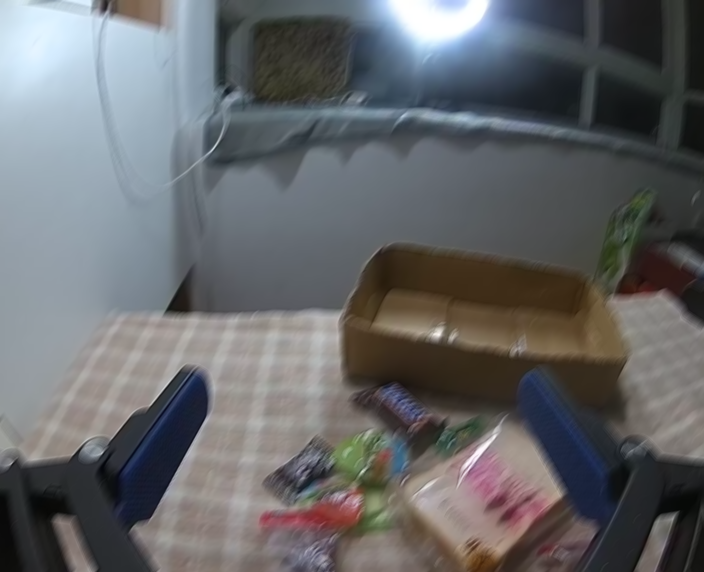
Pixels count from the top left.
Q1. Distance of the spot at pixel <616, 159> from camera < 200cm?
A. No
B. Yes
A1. B. Yes

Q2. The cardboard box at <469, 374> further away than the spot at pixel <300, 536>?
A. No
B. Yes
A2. B. Yes

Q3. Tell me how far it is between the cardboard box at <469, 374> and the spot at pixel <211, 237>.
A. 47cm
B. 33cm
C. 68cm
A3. C. 68cm

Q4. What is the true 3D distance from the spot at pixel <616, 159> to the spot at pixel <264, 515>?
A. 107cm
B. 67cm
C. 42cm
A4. A. 107cm

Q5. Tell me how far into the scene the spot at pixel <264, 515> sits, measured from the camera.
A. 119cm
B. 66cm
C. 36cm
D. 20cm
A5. D. 20cm

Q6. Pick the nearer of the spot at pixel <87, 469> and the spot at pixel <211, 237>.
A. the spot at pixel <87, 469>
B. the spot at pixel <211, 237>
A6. A. the spot at pixel <87, 469>

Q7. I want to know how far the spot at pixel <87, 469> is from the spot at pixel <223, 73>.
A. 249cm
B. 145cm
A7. B. 145cm

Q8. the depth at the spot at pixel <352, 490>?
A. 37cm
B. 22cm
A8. B. 22cm

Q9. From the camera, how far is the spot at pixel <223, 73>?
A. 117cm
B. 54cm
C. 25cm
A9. A. 117cm

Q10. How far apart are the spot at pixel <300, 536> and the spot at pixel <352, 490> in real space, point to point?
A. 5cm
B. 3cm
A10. A. 5cm

